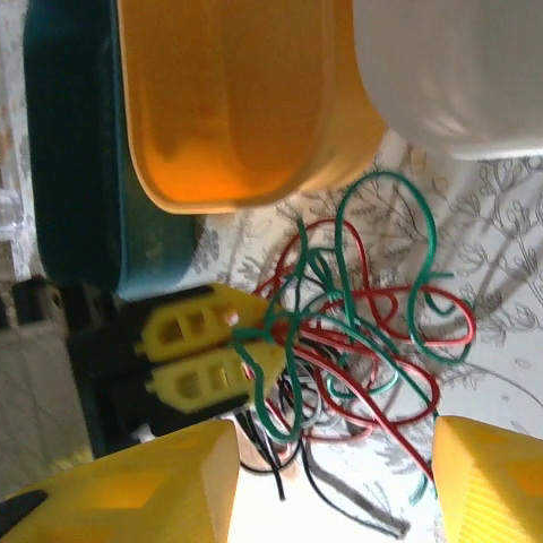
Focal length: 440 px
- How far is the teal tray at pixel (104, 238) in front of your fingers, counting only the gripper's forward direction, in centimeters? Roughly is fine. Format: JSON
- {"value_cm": 33}
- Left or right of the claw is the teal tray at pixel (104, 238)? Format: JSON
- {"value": "left"}
